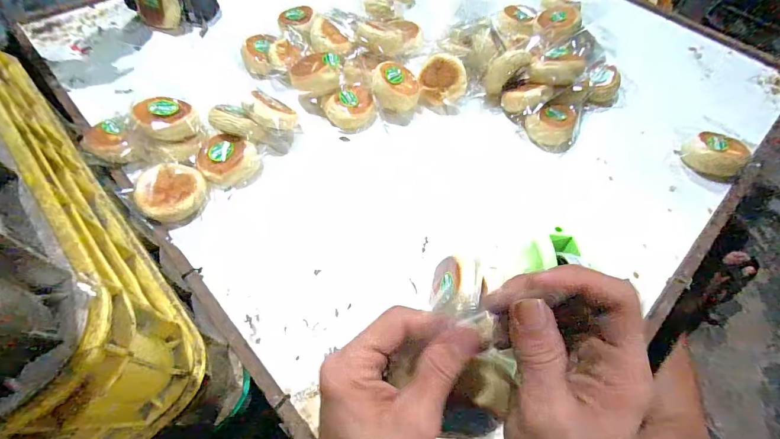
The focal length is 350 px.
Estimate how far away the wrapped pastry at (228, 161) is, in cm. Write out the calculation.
Opposite edges: (196, 162), (261, 162)
Actual span ≈ 10.3 cm
Span in the image = 261 - 196 = 65 px
Depth = focal length · actual span / span in the image = 350 · 10.3 / 65 = 55.5 cm
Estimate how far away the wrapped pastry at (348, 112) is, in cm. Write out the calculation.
Opposite edges: (321, 109), (377, 109)
Actual span ≈ 9.8 cm
Span in the image = 377 - 321 = 56 px
Depth = focal length · actual span / span in the image = 350 · 9.8 / 56 = 61.3 cm
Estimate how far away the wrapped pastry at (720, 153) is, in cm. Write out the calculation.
Opposite edges: (682, 145), (745, 166)
Actual span ≈ 11.9 cm
Span in the image = √((745 - 682)² + (166 - 145)²) = 66 px
Depth = focal length · actual span / span in the image = 350 · 11.9 / 66 = 63.1 cm
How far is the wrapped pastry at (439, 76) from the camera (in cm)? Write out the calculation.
Opposite edges: (442, 53), (442, 106)
Actual span ≈ 9.9 cm
Span in the image = 106 - 53 = 53 px
Depth = focal length · actual span / span in the image = 350 · 9.9 / 53 = 65.4 cm
